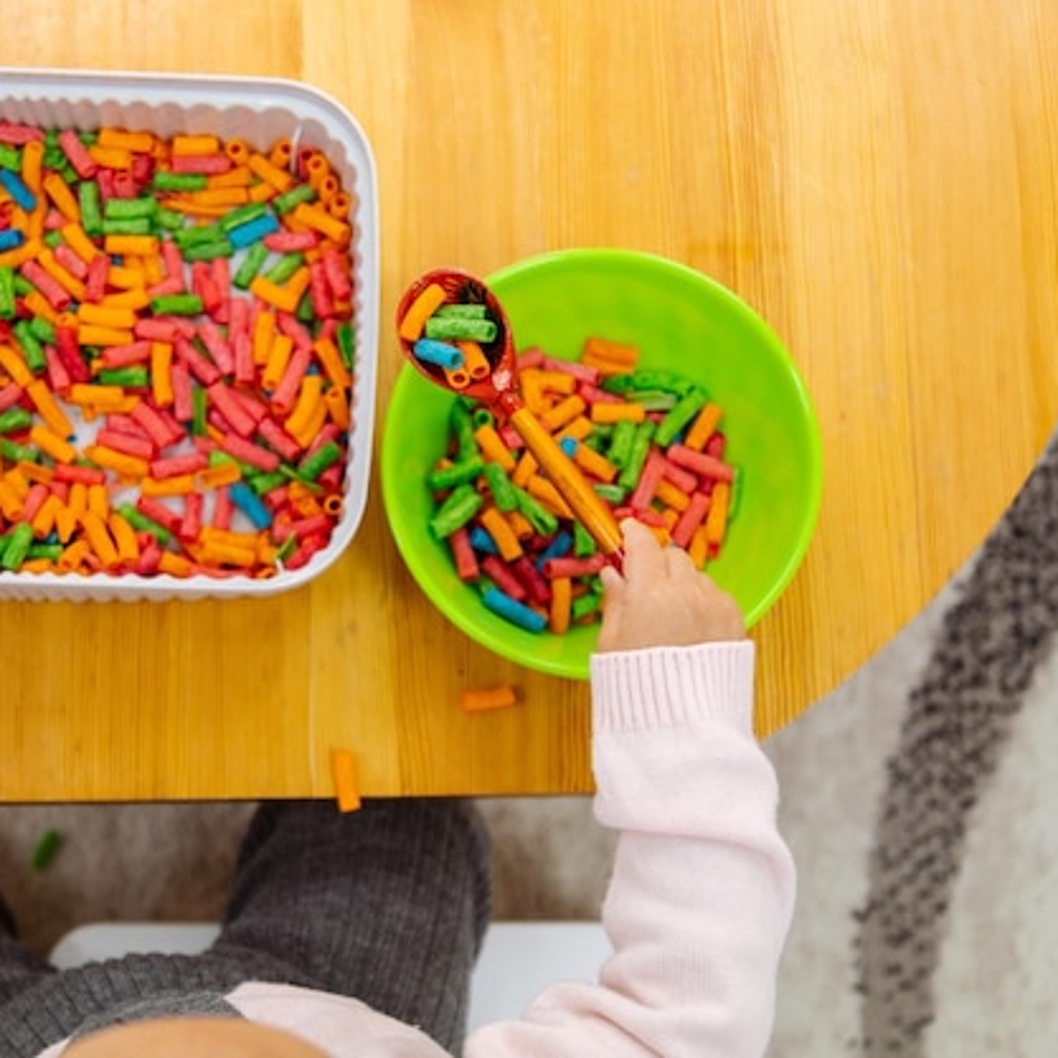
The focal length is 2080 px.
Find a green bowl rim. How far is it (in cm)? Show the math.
Pixel: (734, 308)
Edges: (404, 556), (790, 359)
Size in the image = √((790 - 404)² + (556 - 359)²) = 433 px
Actual size ≈ 17.5 cm
Depth = focal length × actual size / size in the image = 2080 × 17.5 / 433 = 84.1 cm
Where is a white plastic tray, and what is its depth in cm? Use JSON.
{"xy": [8, 105], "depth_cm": 86.4}
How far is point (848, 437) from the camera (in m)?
0.897
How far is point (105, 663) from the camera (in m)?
0.879
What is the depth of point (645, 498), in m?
0.878
